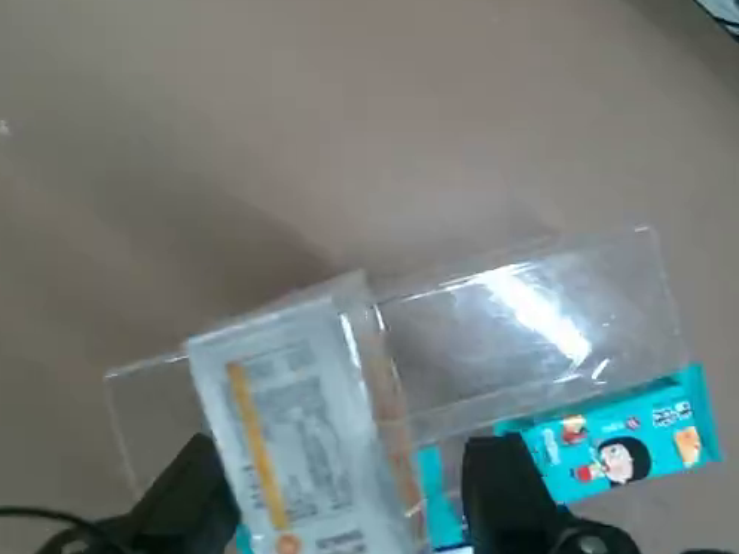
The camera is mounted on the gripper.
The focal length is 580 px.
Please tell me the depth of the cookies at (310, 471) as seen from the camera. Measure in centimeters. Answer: 13.1 cm
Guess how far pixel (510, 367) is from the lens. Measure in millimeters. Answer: 293 mm
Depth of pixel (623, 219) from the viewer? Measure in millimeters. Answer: 430 mm
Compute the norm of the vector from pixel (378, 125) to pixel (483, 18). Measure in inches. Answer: 4.4 in
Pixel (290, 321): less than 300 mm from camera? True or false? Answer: True
